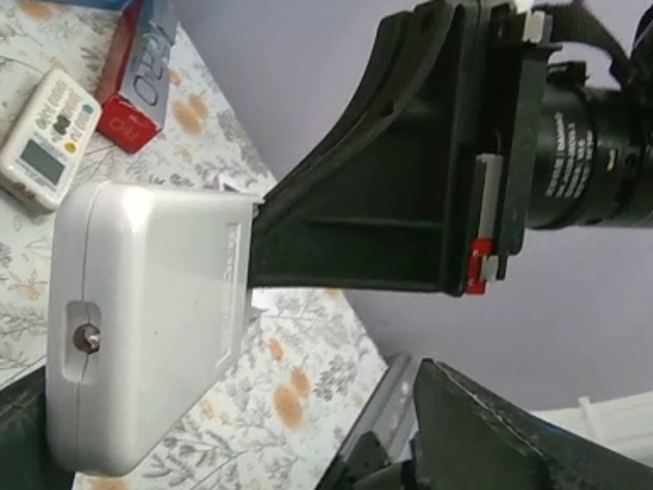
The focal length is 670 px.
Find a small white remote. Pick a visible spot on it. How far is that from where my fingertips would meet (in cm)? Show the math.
Where the fingertips would meet: at (252, 373), depth ~ 14.9 cm
Small white remote: at (39, 158), depth ~ 43.6 cm
Forward = object depth - fingertip depth = 43.6 - 14.9 = 28.7 cm
Right of the fingertips ~ -14.2 cm
Down from the fingertips ~ -10.6 cm
Total distance = sqrt(forward**2 + right**2 + down**2) = sqrt(28.7**2 + (-14.2)**2 + (-10.6)**2) = 33.7 cm
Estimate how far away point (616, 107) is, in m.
0.246
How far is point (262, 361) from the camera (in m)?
0.575
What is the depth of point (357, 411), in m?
0.672
